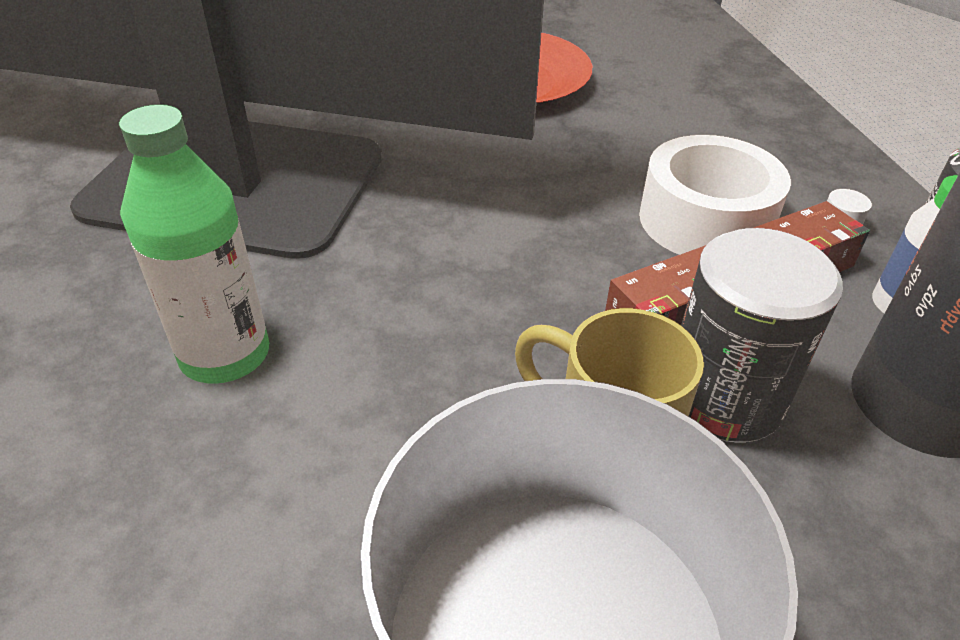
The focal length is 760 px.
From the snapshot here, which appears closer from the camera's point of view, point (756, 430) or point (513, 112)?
point (756, 430)

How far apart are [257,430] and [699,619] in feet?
0.882

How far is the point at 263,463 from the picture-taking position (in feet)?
1.438

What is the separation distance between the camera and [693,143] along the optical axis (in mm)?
611

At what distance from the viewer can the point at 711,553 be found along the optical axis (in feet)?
1.199

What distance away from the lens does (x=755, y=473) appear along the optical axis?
0.439 metres

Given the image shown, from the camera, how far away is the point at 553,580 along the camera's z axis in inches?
15.15

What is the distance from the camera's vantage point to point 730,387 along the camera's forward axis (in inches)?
16.55

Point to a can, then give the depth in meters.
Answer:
(756, 327), 0.387 meters

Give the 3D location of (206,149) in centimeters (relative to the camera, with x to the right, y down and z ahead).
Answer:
(-21.3, -13.3, 58.8)

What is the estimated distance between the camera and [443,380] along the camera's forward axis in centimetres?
48.7

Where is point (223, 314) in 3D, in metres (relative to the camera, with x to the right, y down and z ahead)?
(-0.152, -0.003, 0.448)

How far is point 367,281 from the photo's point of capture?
55.5cm

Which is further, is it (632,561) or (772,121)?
(772,121)

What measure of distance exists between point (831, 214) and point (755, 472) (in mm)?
233

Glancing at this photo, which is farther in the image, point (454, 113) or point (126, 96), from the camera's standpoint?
point (126, 96)

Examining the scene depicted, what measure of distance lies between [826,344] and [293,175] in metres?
0.435

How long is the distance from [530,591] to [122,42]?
493 millimetres
